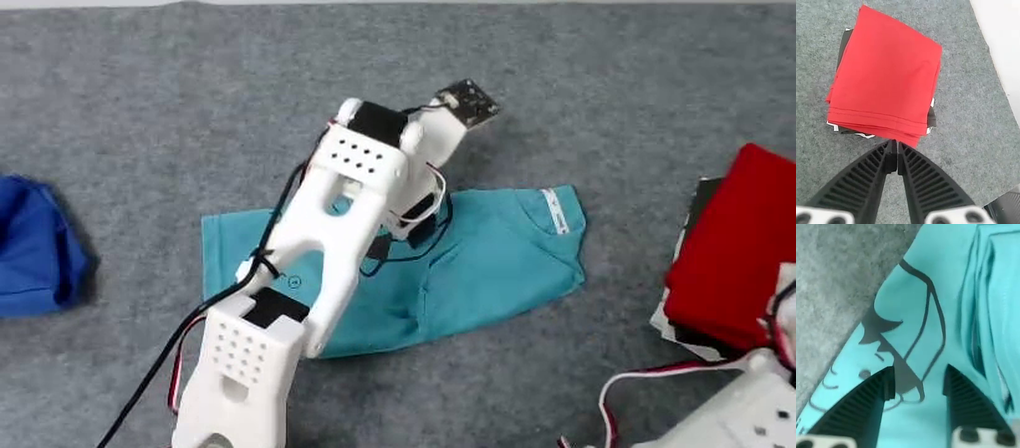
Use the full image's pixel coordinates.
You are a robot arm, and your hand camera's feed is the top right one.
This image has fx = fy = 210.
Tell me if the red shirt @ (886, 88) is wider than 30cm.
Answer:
No.
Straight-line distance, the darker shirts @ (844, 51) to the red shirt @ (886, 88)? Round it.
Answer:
8cm.
